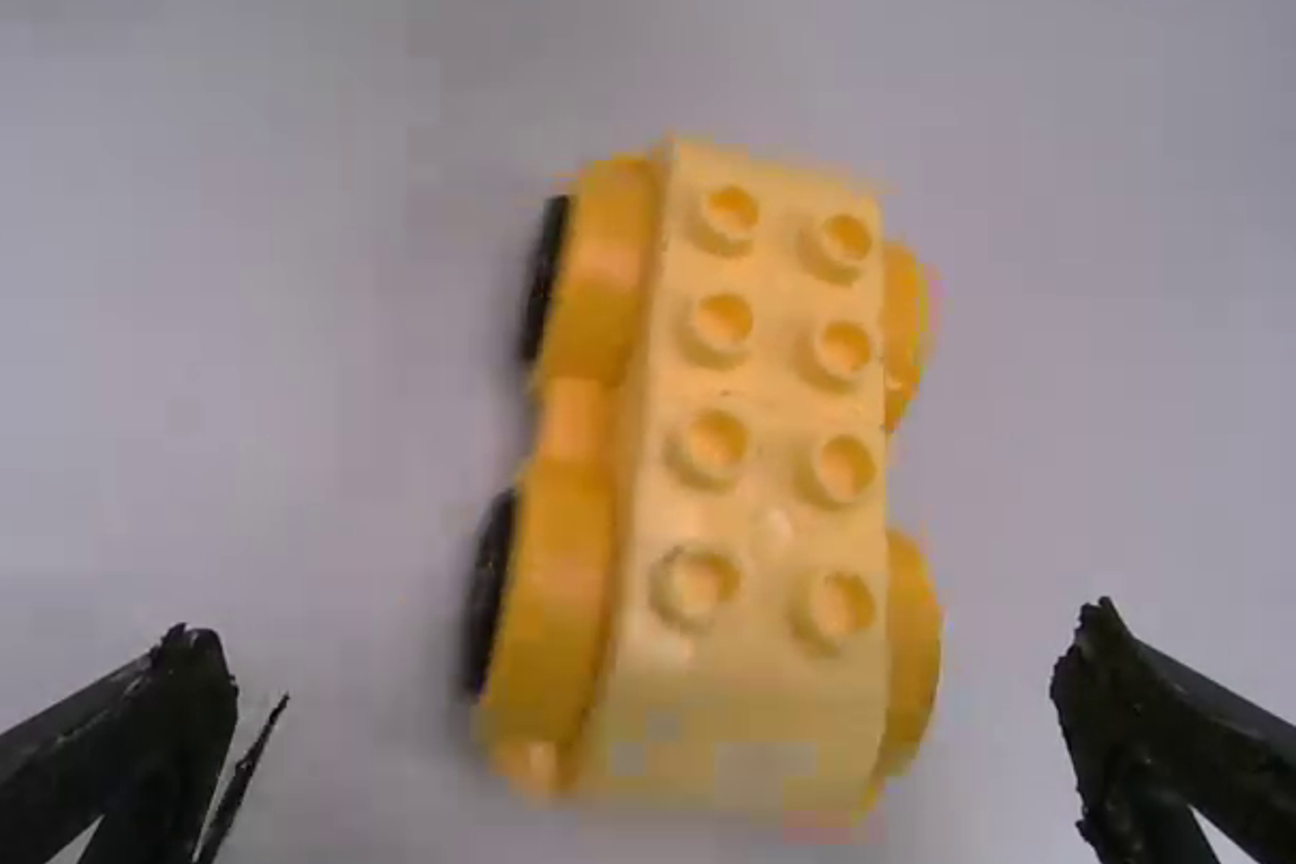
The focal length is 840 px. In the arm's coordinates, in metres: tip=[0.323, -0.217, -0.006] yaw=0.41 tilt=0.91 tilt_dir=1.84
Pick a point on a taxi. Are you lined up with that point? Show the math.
Taxi: at (751, 473)
Spot straight below the gripper: (634, 676)
Offset right in the picture ≈ 0.013 m
Offset up in the picture ≈ 0.022 m
Picture right, in the arm's axes = (cos(yaw), sin(yaw)) = (cos(0.41), sin(0.41)) = (0.917, 0.399)
Picture up, in the arm's axes = (-sin(yaw), cos(yaw)) = (-0.399, 0.917)
Move = offset right × picture right + offset up × picture up = 0.013 × (0.917, 0.399) + 0.022 × (-0.399, 0.917) = (0.003, 0.025) m
Target = tip + move = (0.323, -0.217) + (0.003, 0.025) = (0.326, -0.192) m
Length of the move = √(0.003² + 0.025²) = 0.025 m
Lined up (within 0.02 m)? 0.025 ≥ 0.02, so no
